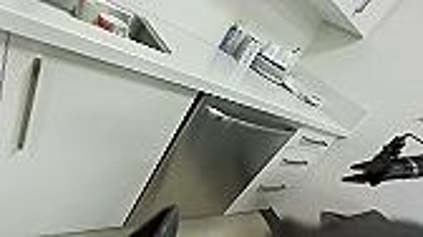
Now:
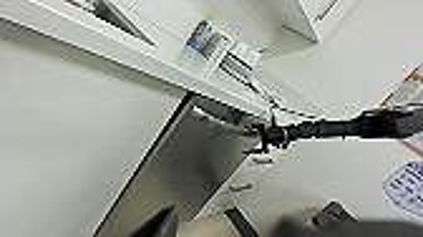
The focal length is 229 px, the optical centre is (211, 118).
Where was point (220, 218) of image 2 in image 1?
[255, 217]
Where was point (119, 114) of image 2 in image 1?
[141, 111]
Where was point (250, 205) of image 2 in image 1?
[286, 208]
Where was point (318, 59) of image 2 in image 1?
[363, 55]
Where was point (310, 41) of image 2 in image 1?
[354, 36]
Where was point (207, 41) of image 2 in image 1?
[240, 44]
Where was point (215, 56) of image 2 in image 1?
[245, 58]
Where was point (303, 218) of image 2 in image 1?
hidden
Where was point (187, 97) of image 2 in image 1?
[199, 96]
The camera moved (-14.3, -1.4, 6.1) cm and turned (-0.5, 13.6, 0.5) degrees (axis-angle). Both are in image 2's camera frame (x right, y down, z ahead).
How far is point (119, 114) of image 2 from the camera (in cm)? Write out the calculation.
In image 1: (141, 111)
Lens distortion: small
Without the rotation = (141, 111) rotated by (0.5, -13.6, -0.5) degrees = (75, 109)
Shift in x = 75 - 119 = -44 px
Pixels from centre = 75 - 211 = -136 px
Depth = (focal length × move right - pixels from centre × move ahead) / shift = (229 × (-14.3) - (-136) × 6.1) / (-44) = (-3274.7 - (-829.6)) / (-44) = -2445.1 / (-44) = 55.6 cm
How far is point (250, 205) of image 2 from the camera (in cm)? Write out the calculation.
In image 1: (286, 208)
Lens distortion: small
Without the rotation = (286, 208) rotated by (0.5, -13.6, -0.5) degrees = (230, 201)
Shift in x = 230 - 250 = -20 px
Pixels from centre = 230 - 211 = 19 px
Depth = (focal length × move right - pixels from centre × move ahead) / shift = (229 × (-14.3) - 19 × 6.1) / (-20) = (-3274.7 - 115.9) / (-20) = -3390.6 / (-20) = 169.5 cm
